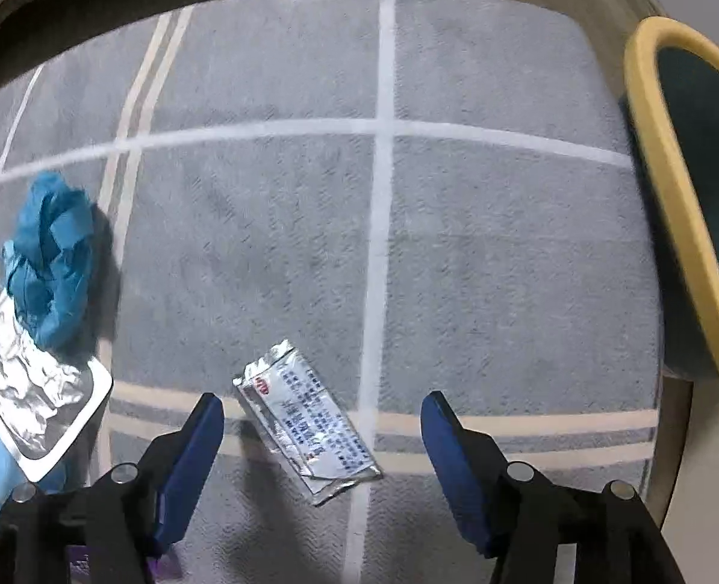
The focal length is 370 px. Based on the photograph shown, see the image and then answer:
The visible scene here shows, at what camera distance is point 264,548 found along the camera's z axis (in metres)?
0.120

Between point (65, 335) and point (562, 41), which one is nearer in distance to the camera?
point (65, 335)

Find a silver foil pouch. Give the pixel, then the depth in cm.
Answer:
[31,391], 11.2 cm

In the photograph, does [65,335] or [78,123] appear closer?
[65,335]

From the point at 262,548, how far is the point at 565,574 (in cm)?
13.8

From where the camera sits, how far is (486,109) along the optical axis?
0.470ft

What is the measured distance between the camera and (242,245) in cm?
13.8

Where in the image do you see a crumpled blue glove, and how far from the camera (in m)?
[53, 259], 0.114 m

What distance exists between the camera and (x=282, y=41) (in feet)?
0.496

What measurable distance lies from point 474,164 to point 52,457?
0.221m

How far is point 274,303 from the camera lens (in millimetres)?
135

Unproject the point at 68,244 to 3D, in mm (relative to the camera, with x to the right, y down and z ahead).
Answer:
(-115, -21, 113)

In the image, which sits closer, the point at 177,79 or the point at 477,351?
the point at 477,351

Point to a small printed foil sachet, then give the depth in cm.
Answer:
[309,428], 12.8 cm

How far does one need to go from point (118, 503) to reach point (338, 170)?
0.132 metres

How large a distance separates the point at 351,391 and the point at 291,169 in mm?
89

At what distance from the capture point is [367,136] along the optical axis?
0.143 m

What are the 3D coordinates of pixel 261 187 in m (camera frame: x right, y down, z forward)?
(-0.038, -0.042, 0.141)

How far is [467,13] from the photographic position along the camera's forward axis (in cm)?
15.2

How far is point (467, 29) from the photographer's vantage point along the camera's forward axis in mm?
150
